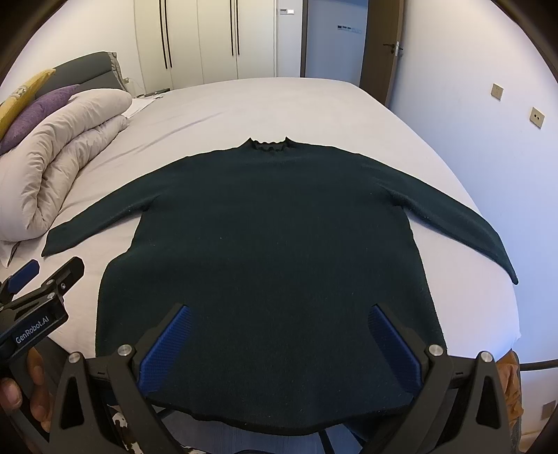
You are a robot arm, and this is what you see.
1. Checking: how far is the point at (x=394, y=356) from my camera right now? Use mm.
76 millimetres
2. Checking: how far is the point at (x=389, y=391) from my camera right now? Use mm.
162 millimetres
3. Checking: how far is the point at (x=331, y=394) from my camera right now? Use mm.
166 millimetres
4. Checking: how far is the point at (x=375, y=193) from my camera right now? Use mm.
343 millimetres
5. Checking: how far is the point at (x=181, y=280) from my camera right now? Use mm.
245 millimetres
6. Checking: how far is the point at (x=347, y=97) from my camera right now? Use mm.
864 millimetres
